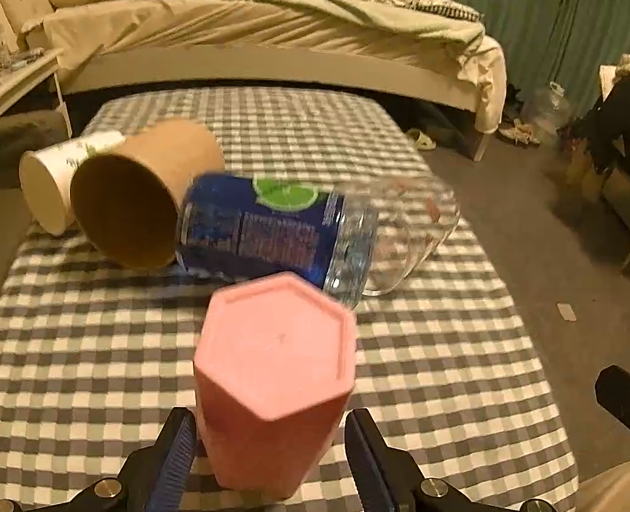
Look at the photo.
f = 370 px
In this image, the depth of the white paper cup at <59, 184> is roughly two hundred ten millimetres.
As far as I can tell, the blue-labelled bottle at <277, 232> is one hundred ninety-seven millimetres from the camera.
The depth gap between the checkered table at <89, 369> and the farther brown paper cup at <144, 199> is seventy-four millimetres.
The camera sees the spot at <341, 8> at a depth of one thousand one hundred sixty-four millimetres.
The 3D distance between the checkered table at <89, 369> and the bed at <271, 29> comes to one thousand three hundred fifty-seven millimetres.
